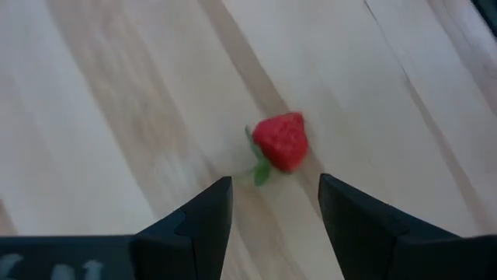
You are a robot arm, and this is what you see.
Along the hand's own axes, what displacement gets it to the single strawberry? Go 0.2 inches to the right, 0.4 inches up and 1.0 inches forward.
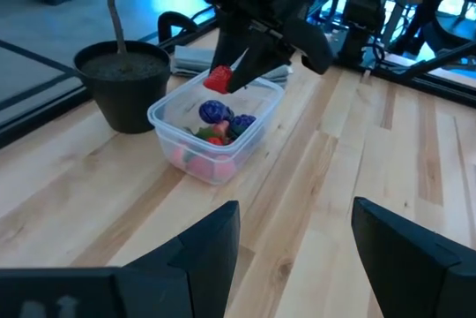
Along the hand's own axes, what displacement gets it to the red strawberry? Go 2.7 inches to the left, 1.2 inches up and 9.7 inches forward.
